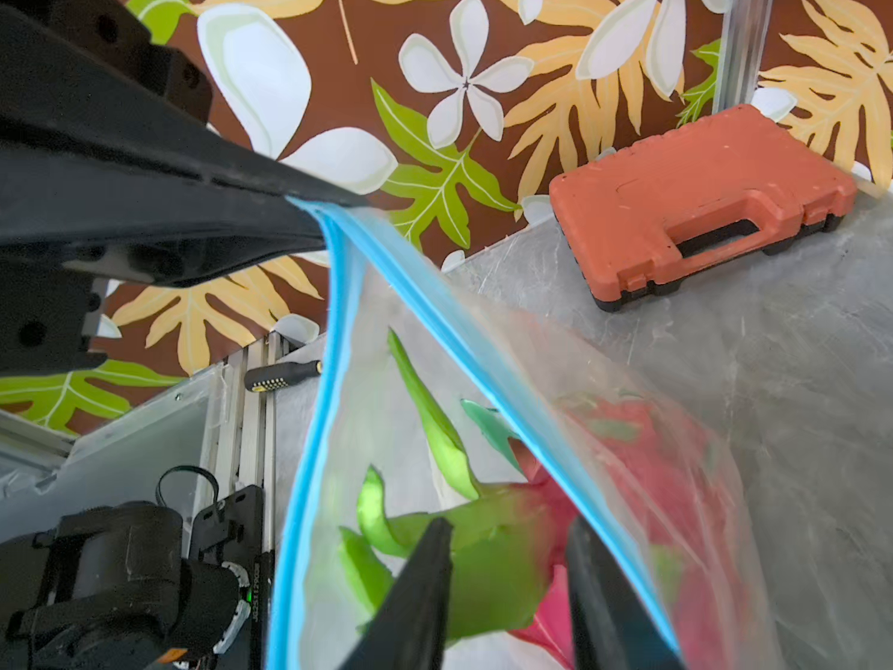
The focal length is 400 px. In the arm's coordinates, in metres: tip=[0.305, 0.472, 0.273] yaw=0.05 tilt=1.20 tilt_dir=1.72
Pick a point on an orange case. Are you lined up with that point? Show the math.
Orange case: at (651, 209)
Where the gripper would land if it went straight down: (597, 640)
Offset right in the image ≈ 0.109 m
Offset up in the image ≈ 0.340 m
Image right, in the arm's axes = (cos(yaw), sin(yaw)) = (cos(0.05), sin(0.05)) = (0.999, 0.050)
Image up, in the arm's axes = (-sin(yaw), cos(yaw)) = (-0.050, 0.999)
Move = offset right × image right + offset up × image up = 0.109 × (0.999, 0.050) + 0.340 × (-0.050, 0.999) = (0.092, 0.345) m
Goal = tip + move = (0.305, 0.472) + (0.092, 0.345) = (0.397, 0.817) m
Length of the move = √(0.092² + 0.345²) = 0.357 m
Lined up (within 0.02 m)? 0.357 ≥ 0.02, so no
